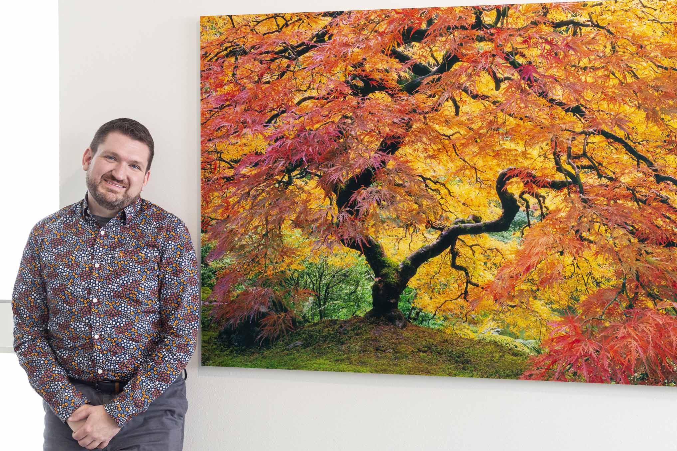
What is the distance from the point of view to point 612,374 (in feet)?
5.01

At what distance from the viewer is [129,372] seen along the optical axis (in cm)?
157

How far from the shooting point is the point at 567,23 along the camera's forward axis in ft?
5.17

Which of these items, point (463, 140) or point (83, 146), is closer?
point (463, 140)

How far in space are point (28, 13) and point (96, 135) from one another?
840mm

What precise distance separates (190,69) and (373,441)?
133 centimetres

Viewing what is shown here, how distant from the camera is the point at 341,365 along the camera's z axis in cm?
170

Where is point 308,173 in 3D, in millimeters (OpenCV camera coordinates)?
(-91, -161, 1724)

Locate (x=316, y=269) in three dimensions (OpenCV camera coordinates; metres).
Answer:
(-0.07, 0.14, 1.71)

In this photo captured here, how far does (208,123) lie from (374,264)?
0.70m

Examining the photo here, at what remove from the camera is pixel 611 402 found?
156cm

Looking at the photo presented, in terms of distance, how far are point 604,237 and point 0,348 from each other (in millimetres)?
2039

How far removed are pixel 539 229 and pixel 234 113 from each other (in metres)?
1.00

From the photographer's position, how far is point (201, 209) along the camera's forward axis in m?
1.80

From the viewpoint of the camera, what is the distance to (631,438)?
154 centimetres

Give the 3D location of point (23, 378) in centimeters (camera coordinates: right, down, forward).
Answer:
(-122, 59, 218)

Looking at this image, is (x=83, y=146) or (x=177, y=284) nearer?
(x=177, y=284)

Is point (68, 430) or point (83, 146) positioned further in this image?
point (83, 146)

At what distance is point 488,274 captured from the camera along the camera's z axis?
1.60 meters

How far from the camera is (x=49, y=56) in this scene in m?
2.16

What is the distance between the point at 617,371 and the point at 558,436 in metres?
0.26
